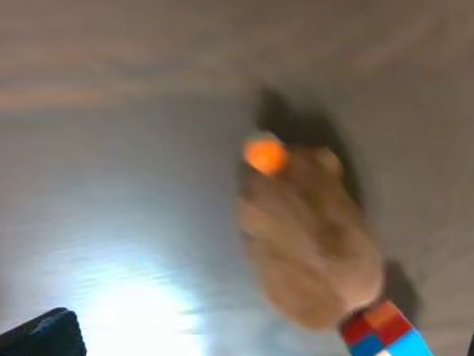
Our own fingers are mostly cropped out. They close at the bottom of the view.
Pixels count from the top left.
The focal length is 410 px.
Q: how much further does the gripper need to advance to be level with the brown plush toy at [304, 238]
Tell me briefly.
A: 12.8 cm or so.
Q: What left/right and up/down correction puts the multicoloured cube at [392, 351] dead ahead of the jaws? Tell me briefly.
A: Approximately 8.5 cm to the right and 14.3 cm down.
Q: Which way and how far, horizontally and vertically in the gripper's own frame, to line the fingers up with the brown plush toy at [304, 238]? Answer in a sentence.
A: The sideways and vertical offset from the gripper's axis to the brown plush toy at [304, 238] is 1.9 cm to the right and 4.5 cm down.
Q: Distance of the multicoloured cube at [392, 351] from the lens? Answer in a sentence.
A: It's 28.2 cm away.
